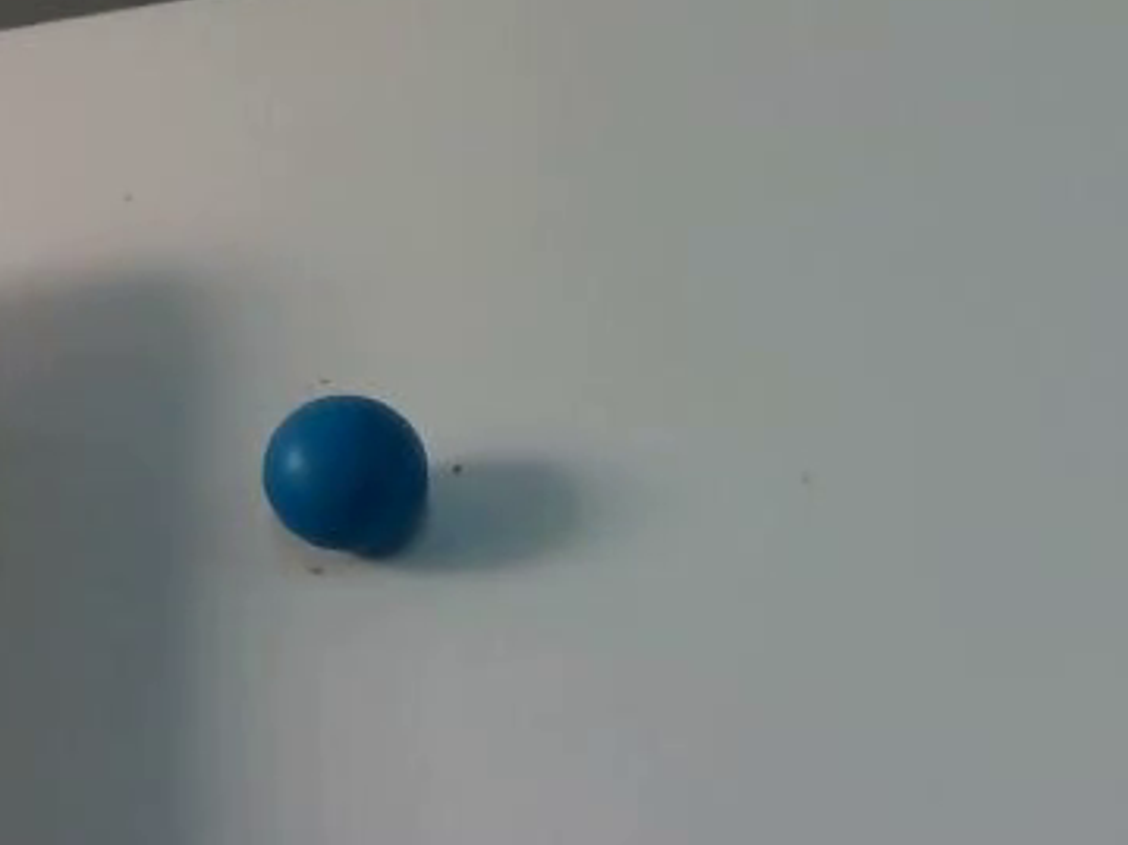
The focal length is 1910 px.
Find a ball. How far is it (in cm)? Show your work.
Pixel: (347, 472)
Edge pixels: (262, 477), (428, 477)
Apparent size = 428 - 262 = 166 px
Physical size ≈ 4.3 cm
Depth = focal length * physical size / apparent size = 1910 * 4.3 / 166 = 49.5 cm
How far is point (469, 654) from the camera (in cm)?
49.5
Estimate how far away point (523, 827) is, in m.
0.458
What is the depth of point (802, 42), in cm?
65.4
